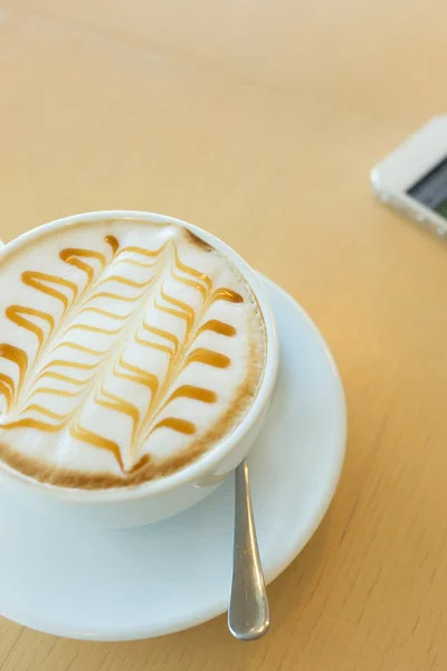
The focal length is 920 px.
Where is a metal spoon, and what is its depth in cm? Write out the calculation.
Pixel: (246, 568)
Edge pixels: (241, 463), (250, 640)
Span in the image = √((250 - 241)² + (640 - 463)²) = 177 px
Actual span ≈ 6.3 cm
Distance = focal length × actual span / span in the image = 920 × 6.3 / 177 = 32.7 cm
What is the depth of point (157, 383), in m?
0.341
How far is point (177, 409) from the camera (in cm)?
33.6
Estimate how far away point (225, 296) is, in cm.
36.6
